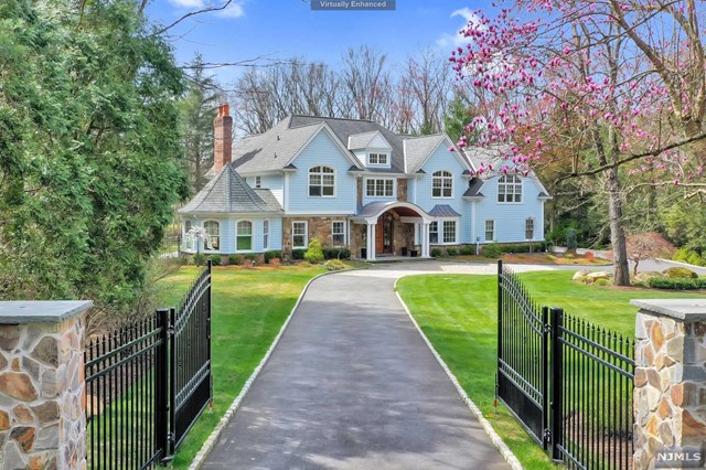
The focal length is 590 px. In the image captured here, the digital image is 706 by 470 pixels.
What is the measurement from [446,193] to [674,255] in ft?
44.8

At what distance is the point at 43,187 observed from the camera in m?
7.89

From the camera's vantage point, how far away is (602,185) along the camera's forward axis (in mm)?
18453

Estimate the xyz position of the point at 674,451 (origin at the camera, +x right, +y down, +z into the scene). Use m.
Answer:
(2.29, 1.54, 4.21)

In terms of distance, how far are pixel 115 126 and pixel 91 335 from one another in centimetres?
419

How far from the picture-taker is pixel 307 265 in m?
30.0

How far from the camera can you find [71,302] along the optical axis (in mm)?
4262

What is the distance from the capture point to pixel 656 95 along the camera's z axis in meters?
8.49

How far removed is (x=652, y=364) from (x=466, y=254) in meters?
33.1

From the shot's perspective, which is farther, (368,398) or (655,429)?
(368,398)

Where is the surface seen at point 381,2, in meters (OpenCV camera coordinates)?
(0.49, -4.01, 10.22)

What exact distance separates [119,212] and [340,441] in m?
5.73

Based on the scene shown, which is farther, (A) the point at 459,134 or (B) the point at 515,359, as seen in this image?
(A) the point at 459,134

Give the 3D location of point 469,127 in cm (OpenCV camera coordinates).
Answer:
(177, -164, 901)

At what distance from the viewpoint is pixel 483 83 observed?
8398 millimetres

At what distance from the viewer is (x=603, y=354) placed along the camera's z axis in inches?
226

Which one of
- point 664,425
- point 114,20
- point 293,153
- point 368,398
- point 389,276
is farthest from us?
point 293,153

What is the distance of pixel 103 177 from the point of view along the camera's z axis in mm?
9977

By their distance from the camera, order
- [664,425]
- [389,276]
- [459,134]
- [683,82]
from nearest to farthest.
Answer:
[664,425] → [683,82] → [389,276] → [459,134]

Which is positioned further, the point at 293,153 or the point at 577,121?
the point at 293,153

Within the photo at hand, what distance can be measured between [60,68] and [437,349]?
27.9ft

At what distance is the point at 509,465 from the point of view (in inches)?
254

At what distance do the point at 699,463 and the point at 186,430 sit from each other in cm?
539
